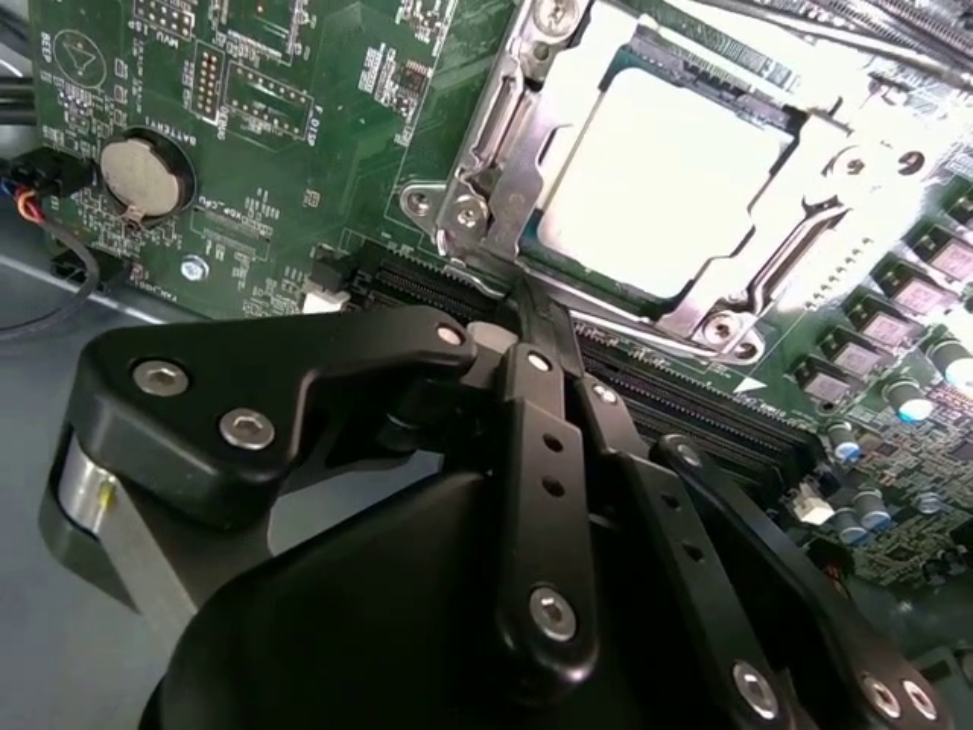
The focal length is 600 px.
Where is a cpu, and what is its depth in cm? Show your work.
Pixel: (669, 174)
Opposite edges: (615, 278), (697, 95)
Span in the image = sqrt((697 - 615)^2 + (278 - 95)^2) = 201 px
Actual span: about 4.3 cm
Depth = focal length * actual span / span in the image = 600 * 4.3 / 201 = 12.8 cm
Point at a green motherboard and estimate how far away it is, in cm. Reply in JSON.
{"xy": [291, 107], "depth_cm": 14.0}
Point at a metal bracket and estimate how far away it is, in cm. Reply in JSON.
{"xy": [487, 169], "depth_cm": 13.8}
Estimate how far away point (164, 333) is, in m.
0.081
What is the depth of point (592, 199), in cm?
13.6
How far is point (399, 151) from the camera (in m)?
0.143
